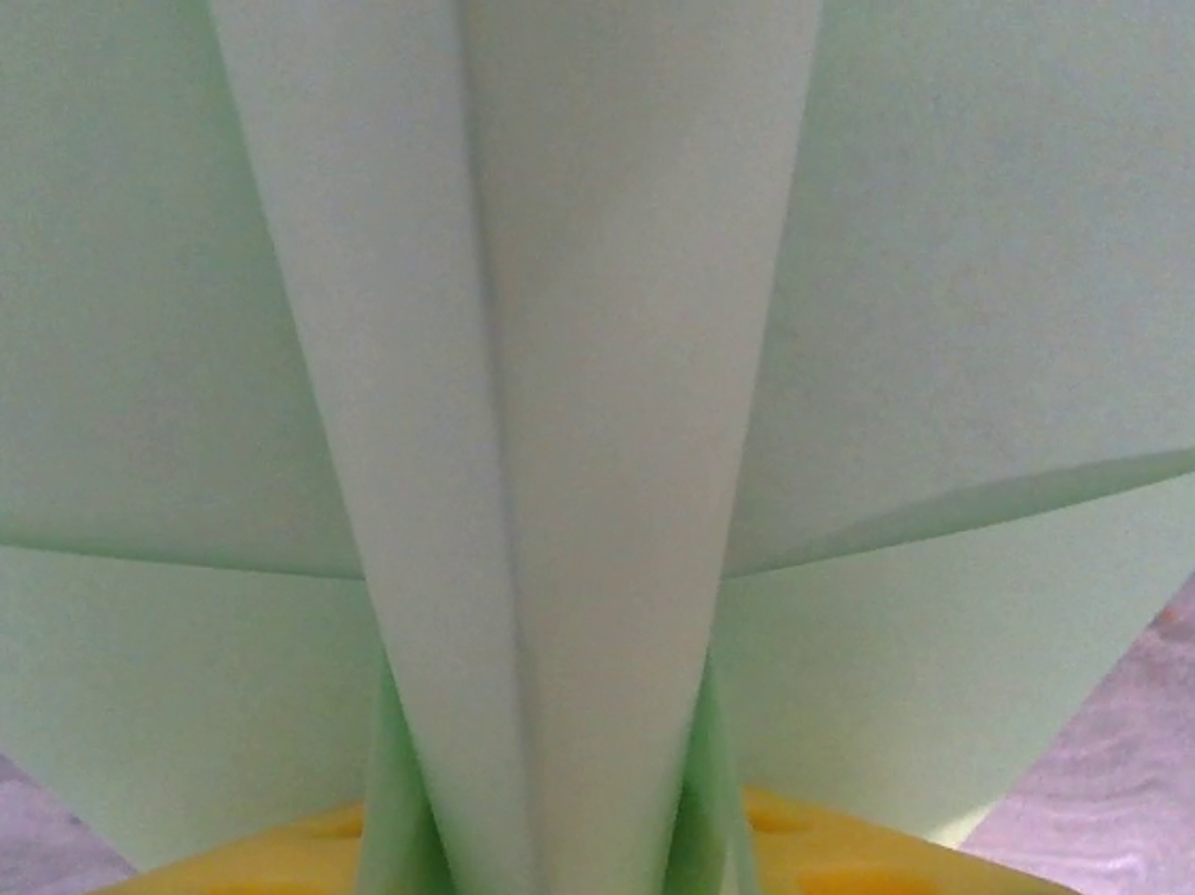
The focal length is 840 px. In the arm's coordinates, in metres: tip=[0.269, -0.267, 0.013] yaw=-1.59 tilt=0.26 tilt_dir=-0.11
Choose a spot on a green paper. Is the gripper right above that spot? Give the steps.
Green paper: at (188, 702)
Where the gripper would land: (558, 825)
Error right in the picture ≈ -0.038 m
Error up in the picture ≈ 0.016 m
Picture right, in the arm's axes = (cos(yaw), sin(yaw)) = (cos(-1.59), sin(-1.59)) = (-0.019, -1.000)
Picture up, in the arm's axes = (-sin(yaw), cos(yaw)) = (1.000, -0.019)
Move = error right × picture right + error up × picture up = -0.038 × (-0.019, -1.000) + 0.016 × (1.000, -0.019) = (0.017, 0.038) m
Goal = tip + move = (0.269, -0.267) + (0.017, 0.038) = (0.286, -0.229) m
Length of the move = √(0.017² + 0.038²) = 0.042 m
Lined up (within 0.02 m)? 0.042 ≥ 0.02, so no
